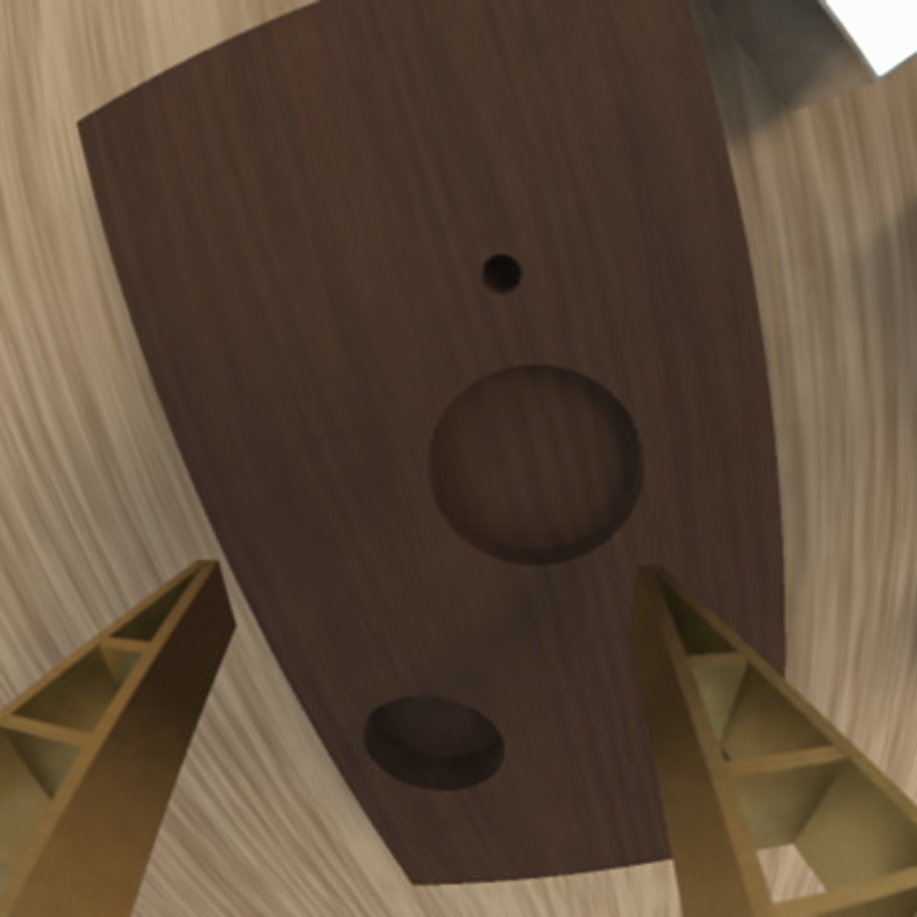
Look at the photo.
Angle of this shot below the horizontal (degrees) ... 67°
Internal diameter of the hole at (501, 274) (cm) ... 0.6 cm
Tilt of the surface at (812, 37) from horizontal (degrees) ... 90°
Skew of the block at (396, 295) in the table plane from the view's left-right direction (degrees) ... 74°
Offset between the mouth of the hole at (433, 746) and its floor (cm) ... 1.2 cm
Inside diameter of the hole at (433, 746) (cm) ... 3.2 cm
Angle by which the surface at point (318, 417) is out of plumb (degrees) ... 90°
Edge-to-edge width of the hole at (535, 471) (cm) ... 3.7 cm
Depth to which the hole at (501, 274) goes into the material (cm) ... 0.7 cm
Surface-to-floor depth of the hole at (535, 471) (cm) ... 0.6 cm
